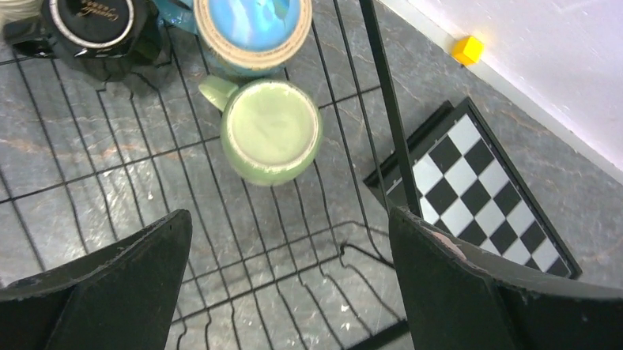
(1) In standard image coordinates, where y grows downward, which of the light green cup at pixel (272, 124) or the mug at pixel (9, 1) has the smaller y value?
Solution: the mug
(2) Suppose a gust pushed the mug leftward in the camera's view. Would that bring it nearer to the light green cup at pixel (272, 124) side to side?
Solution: no
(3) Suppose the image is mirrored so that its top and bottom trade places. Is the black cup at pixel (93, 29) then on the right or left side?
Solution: left
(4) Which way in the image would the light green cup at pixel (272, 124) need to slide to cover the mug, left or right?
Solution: left
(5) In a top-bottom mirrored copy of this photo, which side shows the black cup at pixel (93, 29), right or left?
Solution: left
